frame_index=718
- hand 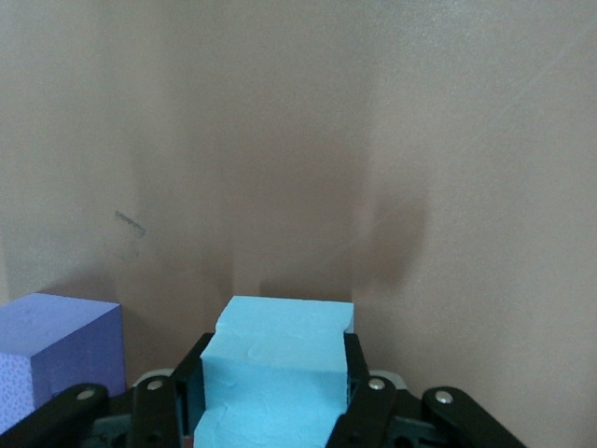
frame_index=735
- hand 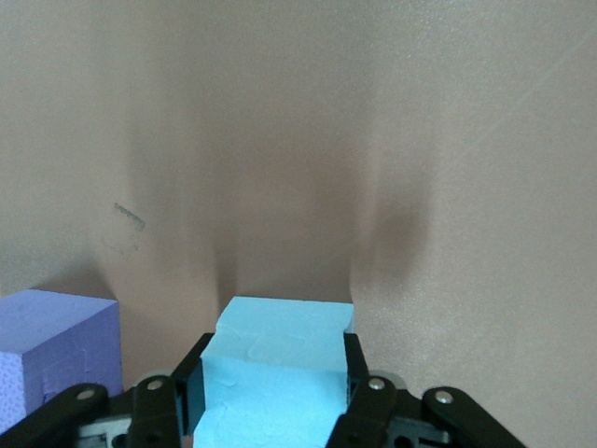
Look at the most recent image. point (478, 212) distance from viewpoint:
16.1 centimetres.
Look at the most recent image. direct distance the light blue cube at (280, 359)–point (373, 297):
6.3 centimetres.
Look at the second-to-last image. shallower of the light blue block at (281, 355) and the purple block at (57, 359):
The light blue block.
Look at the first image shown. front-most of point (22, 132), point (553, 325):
Point (553, 325).
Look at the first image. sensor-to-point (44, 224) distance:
20.8 centimetres.
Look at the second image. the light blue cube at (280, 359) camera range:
13.1 centimetres.
